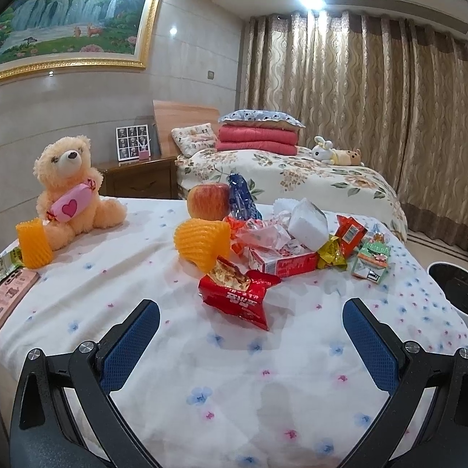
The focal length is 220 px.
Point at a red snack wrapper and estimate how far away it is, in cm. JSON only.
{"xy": [237, 295], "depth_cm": 18.7}
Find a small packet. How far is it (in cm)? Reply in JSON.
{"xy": [243, 208], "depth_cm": 38.3}
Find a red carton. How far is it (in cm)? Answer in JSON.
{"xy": [293, 259], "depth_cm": 27.5}
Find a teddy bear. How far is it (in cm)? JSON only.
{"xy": [71, 203], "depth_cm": 29.0}
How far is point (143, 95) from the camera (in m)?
1.292
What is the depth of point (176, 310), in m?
0.215
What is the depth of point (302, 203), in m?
0.295
